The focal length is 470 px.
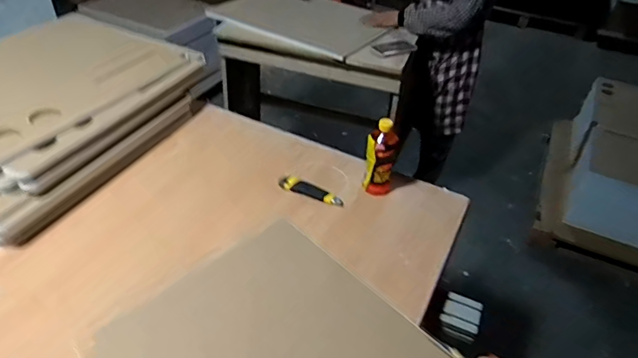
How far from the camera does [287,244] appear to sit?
1005 mm

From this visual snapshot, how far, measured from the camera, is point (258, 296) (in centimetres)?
101.5

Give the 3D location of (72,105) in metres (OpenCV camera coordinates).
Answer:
(-0.625, -0.186, 1.223)

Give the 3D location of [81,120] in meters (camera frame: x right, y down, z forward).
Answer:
(-0.531, -0.131, 1.078)

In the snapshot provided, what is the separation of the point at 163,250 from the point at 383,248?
1.570ft

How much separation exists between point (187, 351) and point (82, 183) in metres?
0.427

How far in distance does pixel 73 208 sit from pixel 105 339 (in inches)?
12.01

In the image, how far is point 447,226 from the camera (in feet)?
3.714

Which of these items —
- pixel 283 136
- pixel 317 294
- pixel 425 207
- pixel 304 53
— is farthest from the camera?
pixel 304 53

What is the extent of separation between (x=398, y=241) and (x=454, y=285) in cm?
116.0

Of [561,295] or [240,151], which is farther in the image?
[561,295]

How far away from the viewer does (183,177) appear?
114.3cm

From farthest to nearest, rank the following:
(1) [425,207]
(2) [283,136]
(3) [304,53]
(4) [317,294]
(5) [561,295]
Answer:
(5) [561,295] → (3) [304,53] → (2) [283,136] → (1) [425,207] → (4) [317,294]

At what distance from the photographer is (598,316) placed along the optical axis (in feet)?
6.517

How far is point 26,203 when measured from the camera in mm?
973

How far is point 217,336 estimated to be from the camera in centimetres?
99.4

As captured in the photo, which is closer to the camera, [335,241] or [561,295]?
[335,241]

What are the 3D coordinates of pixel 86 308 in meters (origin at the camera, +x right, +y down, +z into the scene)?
(-0.445, 0.248, 0.918)

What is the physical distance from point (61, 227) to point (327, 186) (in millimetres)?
591

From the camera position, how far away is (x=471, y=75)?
205.2cm

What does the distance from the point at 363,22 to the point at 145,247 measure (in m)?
1.349

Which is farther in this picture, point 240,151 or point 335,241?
point 240,151

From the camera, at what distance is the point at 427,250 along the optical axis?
3.517ft
